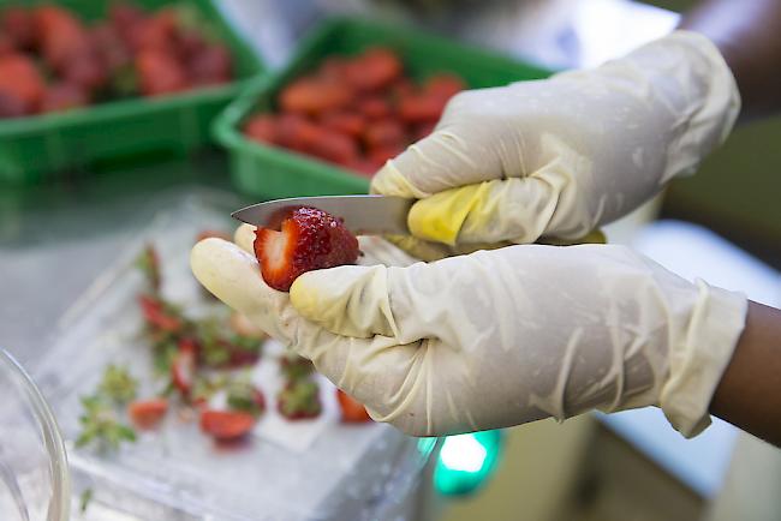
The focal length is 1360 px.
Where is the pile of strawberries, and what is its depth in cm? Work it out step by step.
Pixel: (355, 112)
Edge pixels: (244, 131), (463, 88)
Size in pixels = sqrt((463 - 244)^2 + (131 - 88)^2) = 223 px
Actual size: about 14.1 cm
Depth = focal length * actual size / size in pixels = 1360 * 14.1 / 223 = 86.0 cm
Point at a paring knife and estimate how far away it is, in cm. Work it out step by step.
Pixel: (339, 208)
Edge pixels: (233, 213), (406, 213)
Size in pixels = 406 - 233 = 173 px
Actual size: about 8.0 cm
Depth = focal length * actual size / size in pixels = 1360 * 8.0 / 173 = 62.9 cm
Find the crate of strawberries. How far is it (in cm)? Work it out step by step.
Pixel: (349, 107)
Edge pixels: (231, 157), (548, 71)
Size in pixels = sqrt((548 - 231)^2 + (157 - 71)^2) = 328 px
Actual size: about 20.8 cm
Depth = focal length * actual size / size in pixels = 1360 * 20.8 / 328 = 86.2 cm
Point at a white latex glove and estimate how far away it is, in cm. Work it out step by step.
Pixel: (494, 334)
Edge pixels: (201, 281), (729, 348)
Size in pixels = sqrt((729 - 201)^2 + (348 - 281)^2) = 532 px
Actual size: about 22.5 cm
Depth = focal length * actual size / size in pixels = 1360 * 22.5 / 532 = 57.5 cm
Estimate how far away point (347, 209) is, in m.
0.622
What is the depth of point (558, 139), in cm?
63.1
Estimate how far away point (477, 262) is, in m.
0.579
